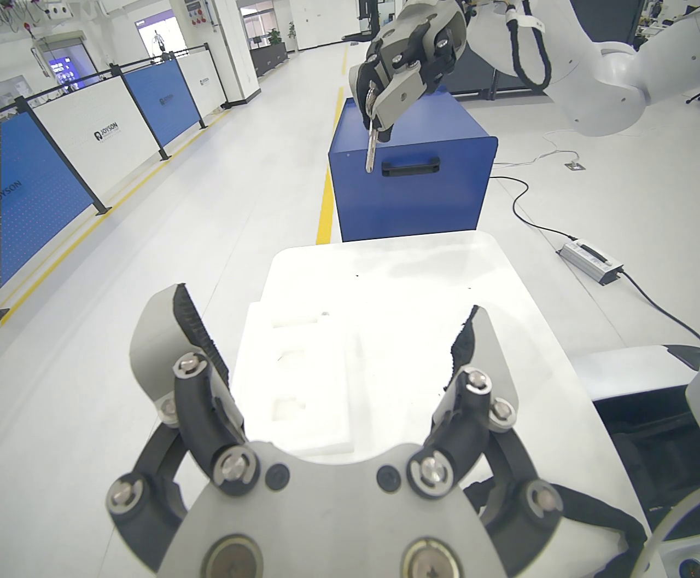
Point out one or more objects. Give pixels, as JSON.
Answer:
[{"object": "key", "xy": [371, 148]}]

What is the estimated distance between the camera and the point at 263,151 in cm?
323.7

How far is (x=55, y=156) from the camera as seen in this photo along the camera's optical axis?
2.310m

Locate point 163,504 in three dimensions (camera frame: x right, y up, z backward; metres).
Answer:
(-0.045, -0.055, -0.064)

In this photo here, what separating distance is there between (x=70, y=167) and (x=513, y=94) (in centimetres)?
551.8

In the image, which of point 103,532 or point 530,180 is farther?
point 530,180

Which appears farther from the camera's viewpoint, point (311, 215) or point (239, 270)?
point (311, 215)

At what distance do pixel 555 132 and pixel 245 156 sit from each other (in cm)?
341.8

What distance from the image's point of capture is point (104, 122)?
2.839 meters

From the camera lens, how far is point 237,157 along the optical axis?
326.1 centimetres

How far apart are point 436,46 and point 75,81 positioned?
14.430 feet

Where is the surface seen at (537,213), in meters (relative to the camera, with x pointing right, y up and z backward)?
(1.345, 0.530, -1.680)

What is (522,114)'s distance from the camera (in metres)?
2.906

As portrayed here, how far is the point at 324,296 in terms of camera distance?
22.48 inches

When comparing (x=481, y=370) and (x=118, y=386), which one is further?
(x=118, y=386)

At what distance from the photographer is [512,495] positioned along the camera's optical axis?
0.213ft

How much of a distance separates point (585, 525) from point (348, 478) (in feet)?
1.482

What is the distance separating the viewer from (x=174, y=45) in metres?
4.615
